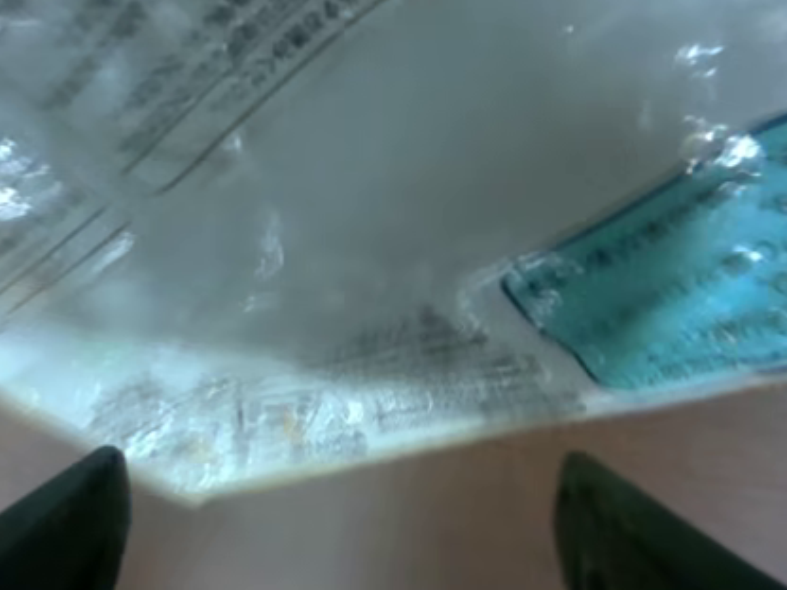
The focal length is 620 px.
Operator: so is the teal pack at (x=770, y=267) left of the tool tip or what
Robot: Nope
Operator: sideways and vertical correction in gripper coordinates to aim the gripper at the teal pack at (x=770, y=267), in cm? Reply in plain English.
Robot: To center the teal pack at (x=770, y=267) on the tool axis, the gripper moves 6.8 centimetres to the right and 3.0 centimetres up.
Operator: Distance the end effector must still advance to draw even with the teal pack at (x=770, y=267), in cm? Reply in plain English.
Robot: Depth-wise, along the approach, the teal pack at (x=770, y=267) lies in front of the fingers by 1.5 centimetres.
